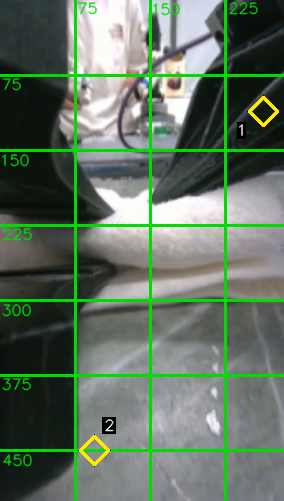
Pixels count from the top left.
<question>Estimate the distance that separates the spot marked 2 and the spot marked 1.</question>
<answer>around 13.8 cm</answer>
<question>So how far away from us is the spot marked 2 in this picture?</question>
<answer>around 8.0 cm</answer>
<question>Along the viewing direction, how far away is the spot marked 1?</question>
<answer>around 10.3 cm</answer>
